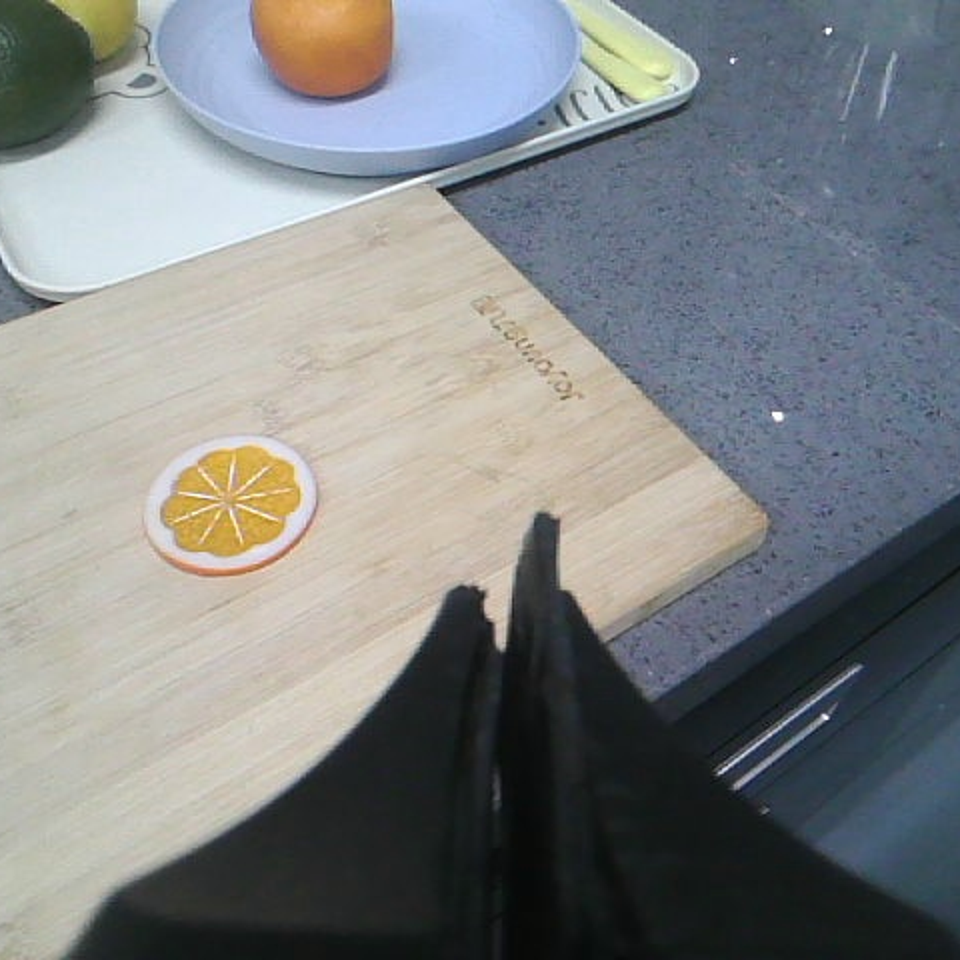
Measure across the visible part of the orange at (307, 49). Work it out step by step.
True size: about 6.7 cm
Edges: (259, 49), (391, 49)
Size in pixels = 391 - 259 = 132 px
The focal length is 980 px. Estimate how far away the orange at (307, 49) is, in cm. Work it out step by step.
Distance from the camera = focal length * true size / size in pixels = 980 * 6.7 / 132 = 49.7 cm
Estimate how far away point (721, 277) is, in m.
0.450
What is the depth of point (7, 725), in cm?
28.9
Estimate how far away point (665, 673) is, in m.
0.321
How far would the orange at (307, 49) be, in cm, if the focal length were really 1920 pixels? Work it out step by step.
Distance from the camera = focal length * true size / size in pixels = 1920 * 6.7 / 132 = 97.5 cm
